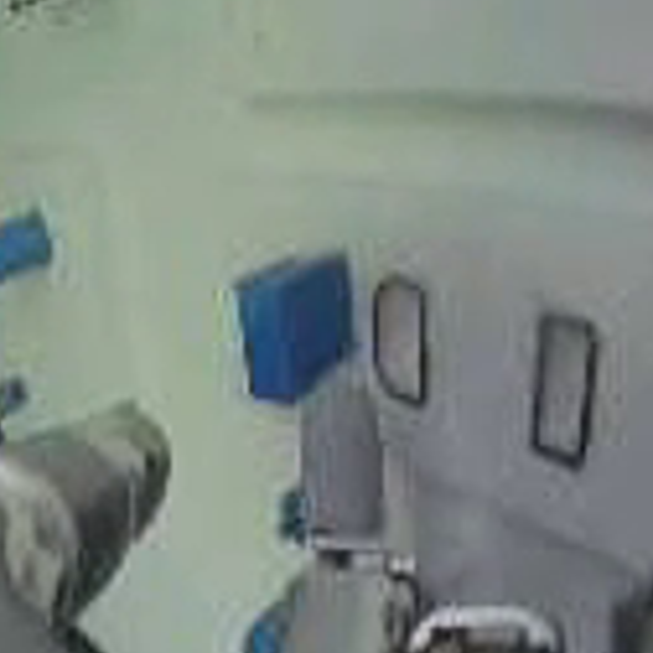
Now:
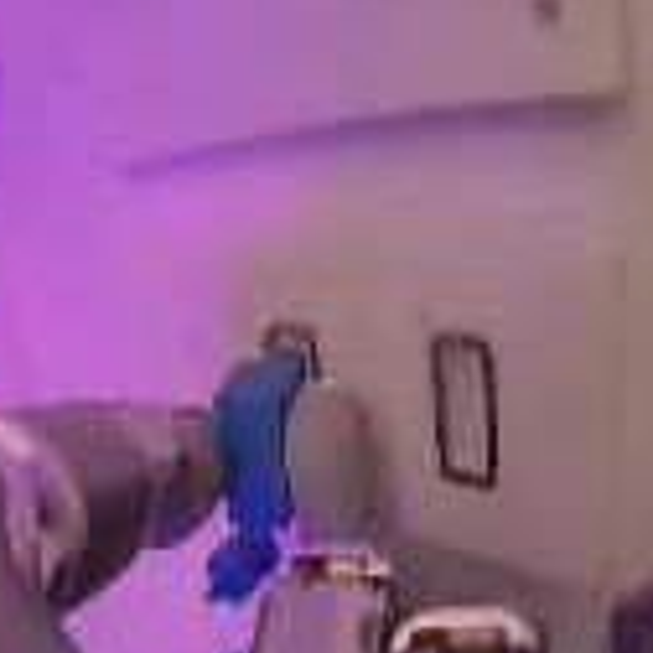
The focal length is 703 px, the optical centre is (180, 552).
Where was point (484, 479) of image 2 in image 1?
[573, 459]
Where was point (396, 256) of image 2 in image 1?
[516, 233]
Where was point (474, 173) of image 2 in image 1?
[600, 170]
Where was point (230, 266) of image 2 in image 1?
[350, 215]
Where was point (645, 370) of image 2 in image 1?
out of view
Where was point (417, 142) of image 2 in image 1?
[550, 131]
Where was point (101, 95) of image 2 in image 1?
[241, 28]
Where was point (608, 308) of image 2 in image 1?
out of view
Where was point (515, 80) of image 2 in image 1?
[652, 92]
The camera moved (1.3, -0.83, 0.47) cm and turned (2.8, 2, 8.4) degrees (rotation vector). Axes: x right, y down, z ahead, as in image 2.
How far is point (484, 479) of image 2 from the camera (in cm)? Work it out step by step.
Match in image 1: (573, 459)
Lens distortion: too large to triangulate
Depth by eye ≈ 12.1 cm
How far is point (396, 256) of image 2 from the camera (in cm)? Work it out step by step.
Match in image 1: (516, 233)
Lens distortion: too large to triangulate
Depth by eye ≈ 11.6 cm
